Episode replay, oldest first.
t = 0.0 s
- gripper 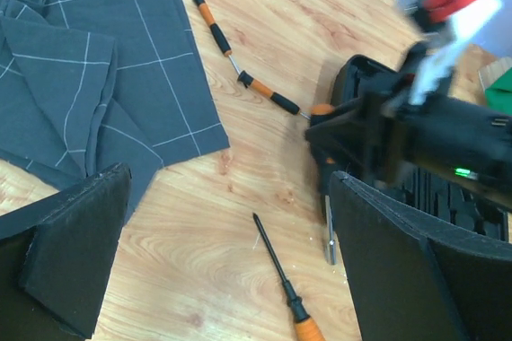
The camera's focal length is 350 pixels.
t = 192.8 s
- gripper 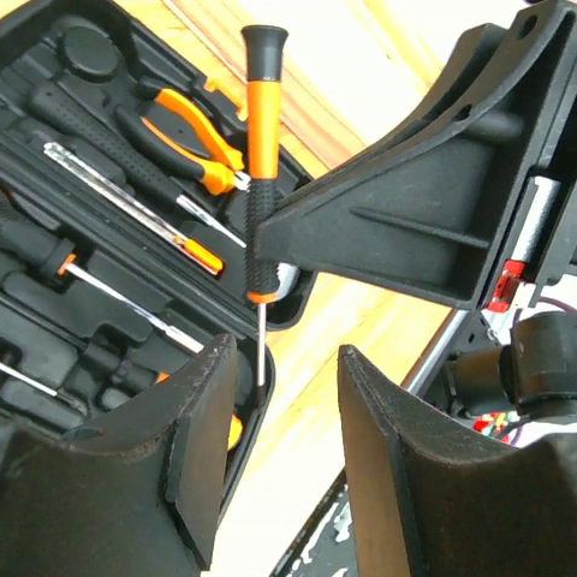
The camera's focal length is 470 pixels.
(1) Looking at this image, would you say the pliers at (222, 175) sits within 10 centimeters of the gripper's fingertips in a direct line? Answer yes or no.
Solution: No
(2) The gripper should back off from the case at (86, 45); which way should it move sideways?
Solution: right
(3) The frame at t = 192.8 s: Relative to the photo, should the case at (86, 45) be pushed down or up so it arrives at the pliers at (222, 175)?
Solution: down
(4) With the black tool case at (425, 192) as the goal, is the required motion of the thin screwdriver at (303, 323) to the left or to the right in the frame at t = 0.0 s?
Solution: right
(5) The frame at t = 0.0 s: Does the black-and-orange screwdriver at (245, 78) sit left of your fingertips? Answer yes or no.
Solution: No
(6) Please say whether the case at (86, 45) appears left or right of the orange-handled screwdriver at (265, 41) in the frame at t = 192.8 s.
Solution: left
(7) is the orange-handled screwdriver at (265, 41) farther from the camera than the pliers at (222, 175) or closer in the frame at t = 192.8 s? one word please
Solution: closer
